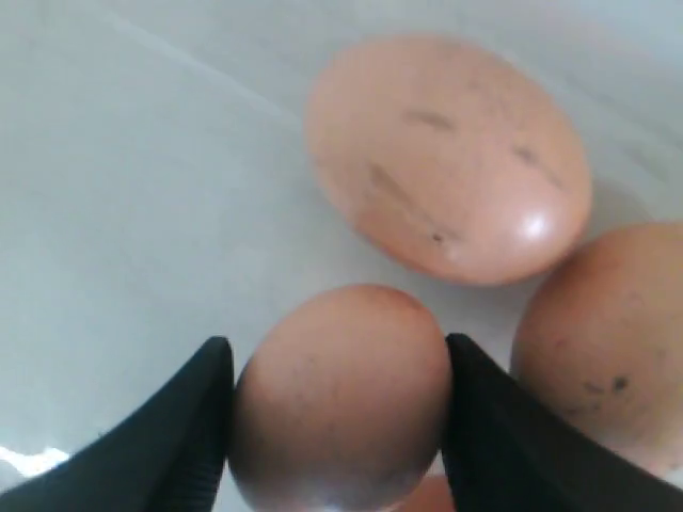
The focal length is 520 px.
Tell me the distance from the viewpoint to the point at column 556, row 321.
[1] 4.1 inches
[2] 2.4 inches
1
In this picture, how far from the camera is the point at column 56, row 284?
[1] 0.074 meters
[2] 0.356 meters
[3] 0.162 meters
3
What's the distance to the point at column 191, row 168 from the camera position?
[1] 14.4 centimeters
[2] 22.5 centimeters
1
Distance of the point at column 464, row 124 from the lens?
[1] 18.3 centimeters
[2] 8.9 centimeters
2
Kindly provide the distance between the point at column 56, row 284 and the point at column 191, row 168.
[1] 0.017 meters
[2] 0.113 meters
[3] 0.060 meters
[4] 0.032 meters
3
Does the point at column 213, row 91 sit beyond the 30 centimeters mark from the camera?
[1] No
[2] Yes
1
